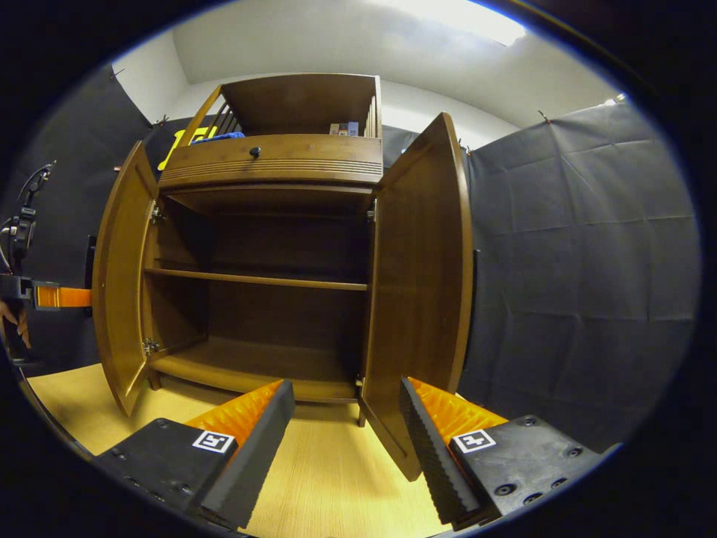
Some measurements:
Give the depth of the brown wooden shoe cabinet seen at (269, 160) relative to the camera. ~46.6 cm
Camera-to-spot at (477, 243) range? ~112.2 cm
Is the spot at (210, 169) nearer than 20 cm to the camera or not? Nope
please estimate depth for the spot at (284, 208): ~64.3 cm
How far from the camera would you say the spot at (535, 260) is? ~78.3 cm
